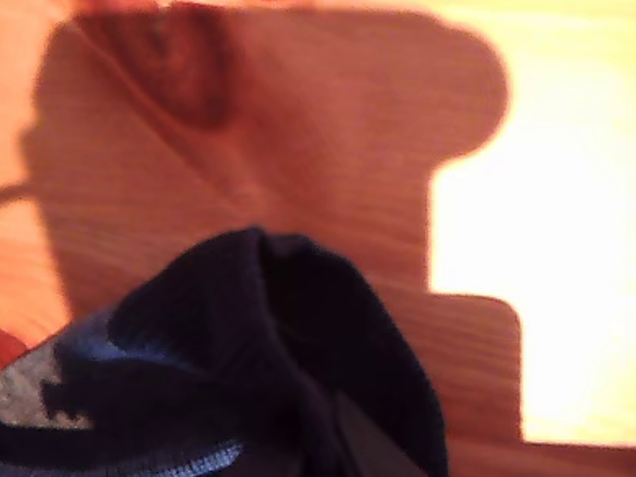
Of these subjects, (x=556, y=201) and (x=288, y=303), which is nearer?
(x=288, y=303)

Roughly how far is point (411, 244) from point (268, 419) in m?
0.049

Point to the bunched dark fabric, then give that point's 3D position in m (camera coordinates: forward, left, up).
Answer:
(249, 338), at (0.115, 0.011, -0.016)

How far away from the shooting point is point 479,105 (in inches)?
5.62

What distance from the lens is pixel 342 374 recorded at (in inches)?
4.67

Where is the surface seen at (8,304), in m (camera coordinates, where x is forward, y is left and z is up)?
(0.156, 0.065, -0.014)

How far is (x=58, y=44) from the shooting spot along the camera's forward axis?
0.500ft

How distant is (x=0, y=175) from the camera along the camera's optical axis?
15.5 cm

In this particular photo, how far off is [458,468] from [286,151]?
7.1cm

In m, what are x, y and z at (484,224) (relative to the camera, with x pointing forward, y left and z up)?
(0.144, -0.032, 0.003)

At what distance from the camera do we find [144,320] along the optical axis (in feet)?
0.430

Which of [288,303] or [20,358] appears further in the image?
[20,358]

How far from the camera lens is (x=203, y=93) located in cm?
14.9

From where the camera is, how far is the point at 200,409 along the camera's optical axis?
128 millimetres

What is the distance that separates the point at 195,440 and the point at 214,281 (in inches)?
1.11

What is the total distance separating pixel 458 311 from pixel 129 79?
0.080 metres

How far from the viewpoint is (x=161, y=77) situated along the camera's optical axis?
0.150 m
